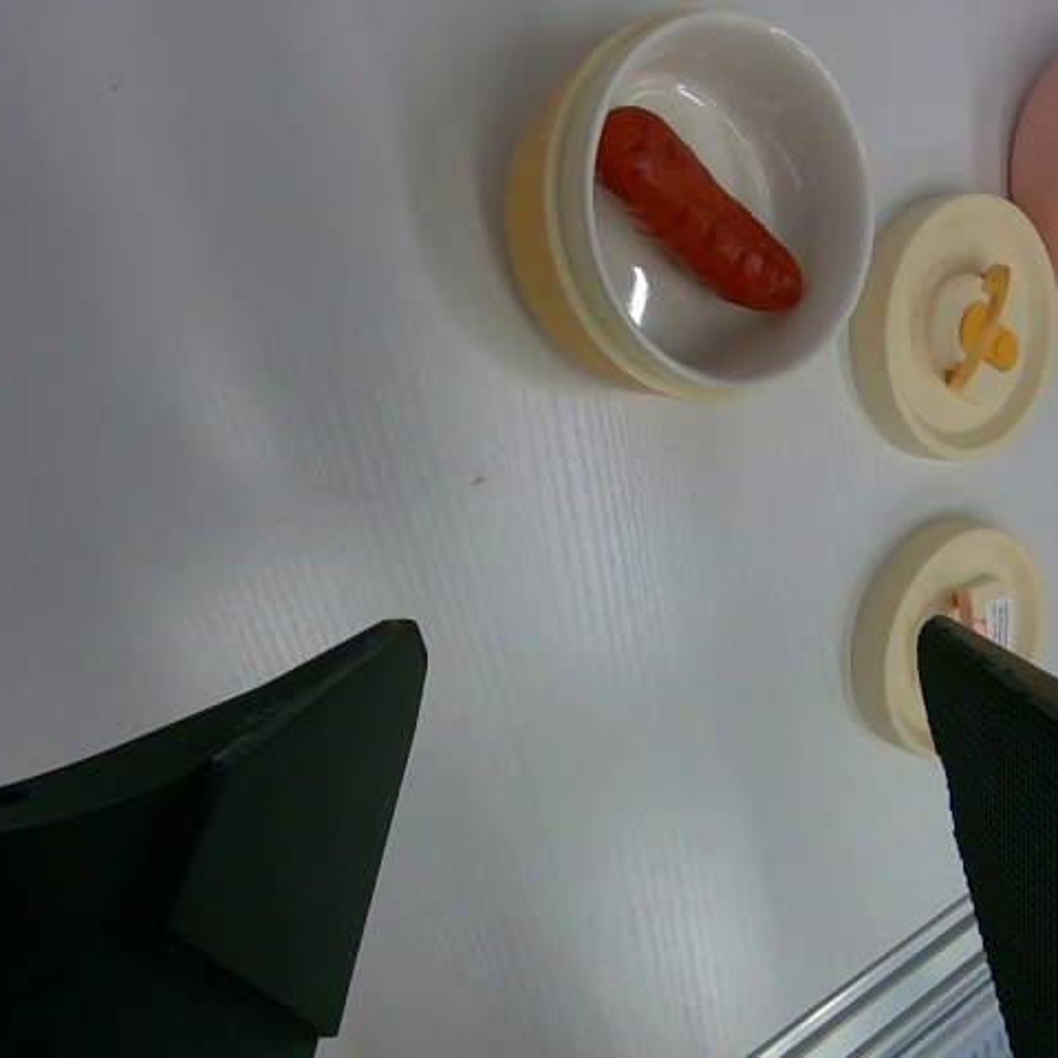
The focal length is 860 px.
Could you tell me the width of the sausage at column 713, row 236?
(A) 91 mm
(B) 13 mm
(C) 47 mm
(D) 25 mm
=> (D)
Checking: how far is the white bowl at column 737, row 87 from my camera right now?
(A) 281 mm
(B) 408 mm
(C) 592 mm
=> (A)
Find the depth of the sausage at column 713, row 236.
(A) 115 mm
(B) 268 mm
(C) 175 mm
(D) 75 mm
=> (B)
